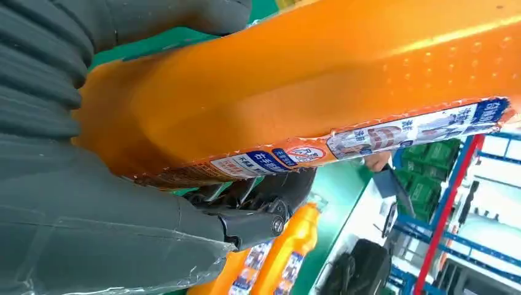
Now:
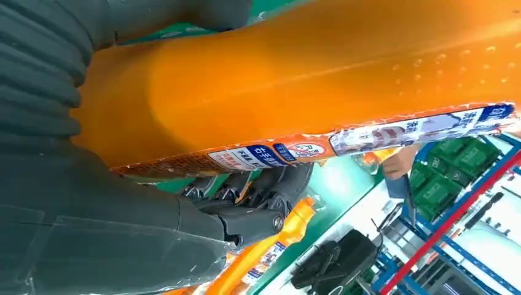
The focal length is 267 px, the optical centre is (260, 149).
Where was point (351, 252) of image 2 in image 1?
[366, 260]
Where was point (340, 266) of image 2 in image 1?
[360, 277]
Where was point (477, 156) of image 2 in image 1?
[443, 150]
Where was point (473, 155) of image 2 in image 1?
[439, 150]
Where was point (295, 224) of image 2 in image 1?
[306, 229]
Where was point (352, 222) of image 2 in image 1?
[356, 232]
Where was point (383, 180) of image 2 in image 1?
[372, 180]
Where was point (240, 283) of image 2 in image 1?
out of view
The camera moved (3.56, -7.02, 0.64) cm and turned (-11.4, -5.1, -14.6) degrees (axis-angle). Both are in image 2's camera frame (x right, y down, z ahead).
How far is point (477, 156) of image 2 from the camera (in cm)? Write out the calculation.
Match in image 1: (443, 150)
Lens distortion: small
With the camera's turn undone = (443, 150) rotated by (11.4, 5.1, 14.6) degrees = (481, 148)
Parallax in y = 148 - 156 = -8 px, too small to triangulate
Estimated depth ≈ 244.9 cm
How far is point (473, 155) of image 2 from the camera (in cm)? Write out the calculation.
Match in image 1: (439, 150)
Lens distortion: small
With the camera's turn undone = (439, 150) rotated by (11.4, 5.1, 14.6) degrees = (476, 147)
Parallax in y = 147 - 155 = -8 px, too small to triangulate
Estimated depth ≈ 246.7 cm
